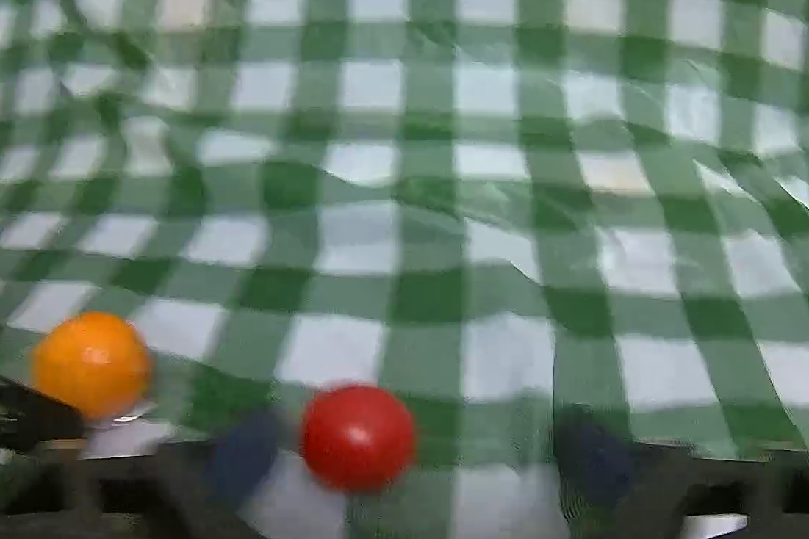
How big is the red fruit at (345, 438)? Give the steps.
Physical span ~ 3.0 cm
Endpoints: (300, 438), (416, 438)
Apparent span = 416 - 300 = 116 px
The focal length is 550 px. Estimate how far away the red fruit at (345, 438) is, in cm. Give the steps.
Distance from the camera = focal length * physical span / apparent span = 550 * 3.0 / 116 = 14.2 cm
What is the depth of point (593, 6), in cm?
26.8
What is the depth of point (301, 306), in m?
0.194
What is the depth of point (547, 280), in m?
0.203
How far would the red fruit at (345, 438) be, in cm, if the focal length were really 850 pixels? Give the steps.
Distance from the camera = focal length * physical span / apparent span = 850 * 3.0 / 116 = 22.0 cm
